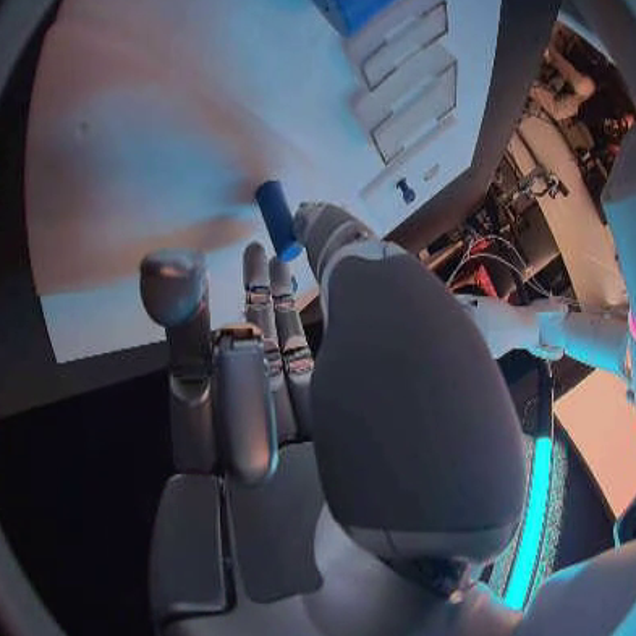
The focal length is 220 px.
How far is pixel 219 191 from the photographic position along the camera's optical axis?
110 millimetres

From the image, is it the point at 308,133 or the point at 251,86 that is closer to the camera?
the point at 251,86

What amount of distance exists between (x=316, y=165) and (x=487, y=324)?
0.417m

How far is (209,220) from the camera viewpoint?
0.123 meters

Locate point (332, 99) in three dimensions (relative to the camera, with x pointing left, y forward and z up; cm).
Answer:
(-0.6, 9.8, 9.8)

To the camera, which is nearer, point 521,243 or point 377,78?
point 377,78

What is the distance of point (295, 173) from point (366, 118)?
5.4 centimetres

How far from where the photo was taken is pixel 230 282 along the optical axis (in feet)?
0.653

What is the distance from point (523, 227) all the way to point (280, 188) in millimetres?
1663

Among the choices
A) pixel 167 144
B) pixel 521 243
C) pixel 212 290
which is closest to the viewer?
pixel 167 144

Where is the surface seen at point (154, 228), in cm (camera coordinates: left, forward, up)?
(9.2, 9.9, 3.9)

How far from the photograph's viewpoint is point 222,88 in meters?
0.067

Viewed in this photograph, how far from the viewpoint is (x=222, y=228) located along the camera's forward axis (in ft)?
0.445

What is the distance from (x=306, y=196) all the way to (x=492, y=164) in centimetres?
41.9

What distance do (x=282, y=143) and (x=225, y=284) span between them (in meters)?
0.122

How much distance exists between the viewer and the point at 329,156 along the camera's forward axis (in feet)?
0.445

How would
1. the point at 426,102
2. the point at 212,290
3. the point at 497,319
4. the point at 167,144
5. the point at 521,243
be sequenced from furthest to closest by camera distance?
the point at 521,243, the point at 497,319, the point at 212,290, the point at 426,102, the point at 167,144

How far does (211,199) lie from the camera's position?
0.363ft

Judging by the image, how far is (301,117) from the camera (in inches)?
3.93

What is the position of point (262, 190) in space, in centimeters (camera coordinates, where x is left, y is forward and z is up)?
(3.3, 11.8, 6.0)

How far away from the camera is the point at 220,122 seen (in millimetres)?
79

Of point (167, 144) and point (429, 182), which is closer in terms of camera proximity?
point (167, 144)

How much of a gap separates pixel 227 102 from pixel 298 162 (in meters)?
0.061
